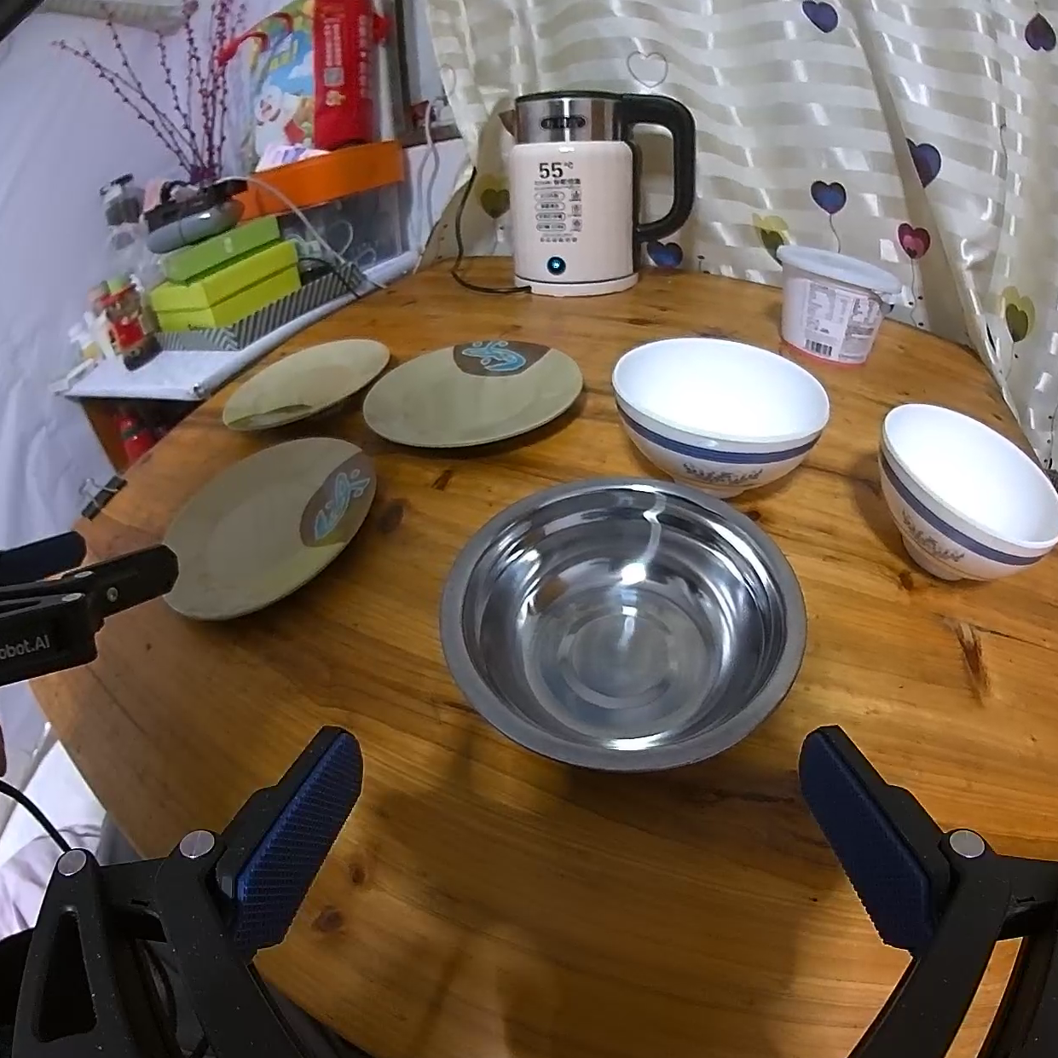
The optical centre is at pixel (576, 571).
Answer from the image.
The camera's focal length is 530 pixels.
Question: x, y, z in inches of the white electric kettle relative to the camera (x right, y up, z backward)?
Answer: -0.1, 16.3, -15.6

